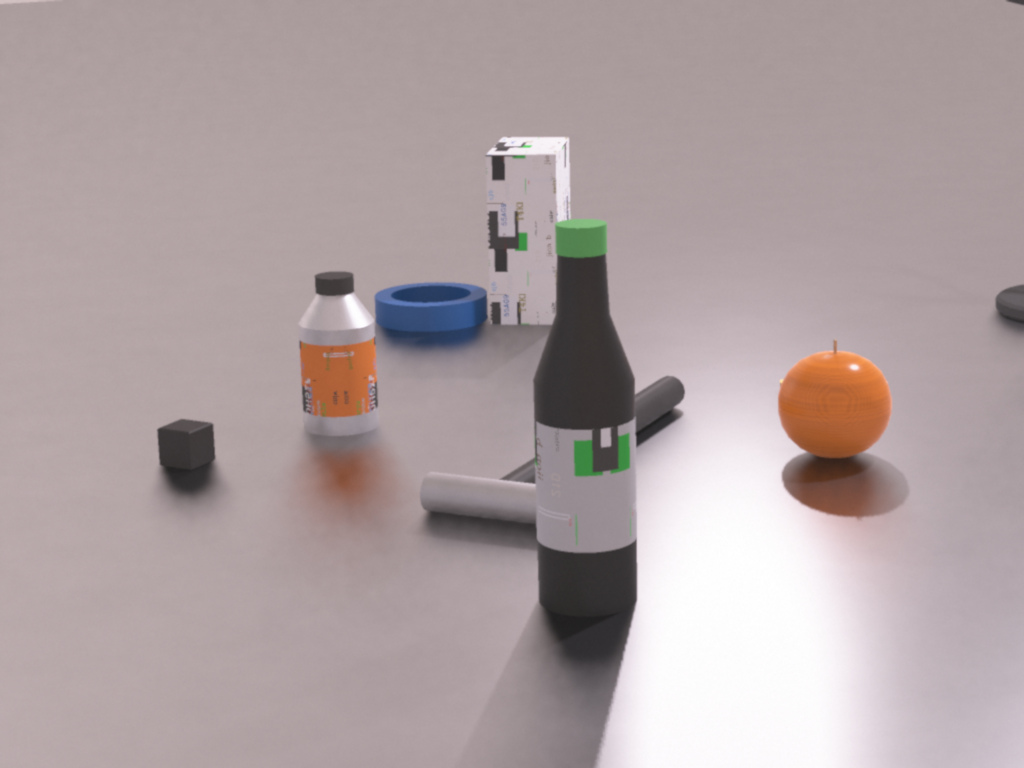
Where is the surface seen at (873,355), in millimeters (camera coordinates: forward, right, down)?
(1901, 312, -25)

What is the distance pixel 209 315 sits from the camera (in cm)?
212.5

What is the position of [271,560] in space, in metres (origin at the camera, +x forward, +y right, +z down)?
(1.420, -0.155, 0.114)

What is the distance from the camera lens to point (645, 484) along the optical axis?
61.32 inches

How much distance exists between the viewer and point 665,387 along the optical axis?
1.724 meters

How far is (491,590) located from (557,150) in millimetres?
752

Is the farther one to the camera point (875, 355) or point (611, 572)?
point (875, 355)

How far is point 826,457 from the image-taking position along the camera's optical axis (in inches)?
63.03

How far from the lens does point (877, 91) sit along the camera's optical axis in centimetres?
362.3

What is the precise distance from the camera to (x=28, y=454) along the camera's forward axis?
5.492 ft

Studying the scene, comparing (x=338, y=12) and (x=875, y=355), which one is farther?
(x=338, y=12)

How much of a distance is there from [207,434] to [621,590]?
0.443 metres

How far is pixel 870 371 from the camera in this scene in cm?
158.3

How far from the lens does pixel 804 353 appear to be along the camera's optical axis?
75.39 inches

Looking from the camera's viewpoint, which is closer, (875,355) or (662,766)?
(662,766)

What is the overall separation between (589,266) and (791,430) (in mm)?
373

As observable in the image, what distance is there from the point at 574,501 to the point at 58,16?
443.2cm
